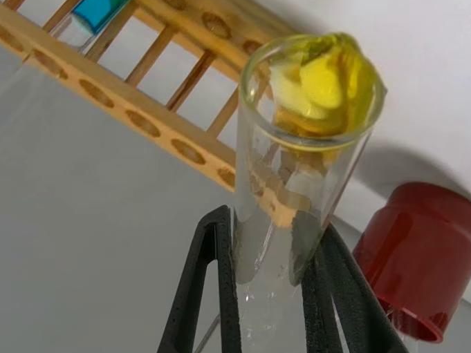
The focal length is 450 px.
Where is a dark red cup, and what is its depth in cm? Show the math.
Position in the image: (415, 254)
Edges: (364, 232), (468, 281)
Span in the image = sqrt((468 - 364)^2 + (281 - 232)^2) = 115 px
Physical span ≈ 7.5 cm
Depth = focal length * physical span / span in the image = 450 * 7.5 / 115 = 29.3 cm
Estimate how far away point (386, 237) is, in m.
0.30
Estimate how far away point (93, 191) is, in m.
0.44
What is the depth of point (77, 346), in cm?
42.9
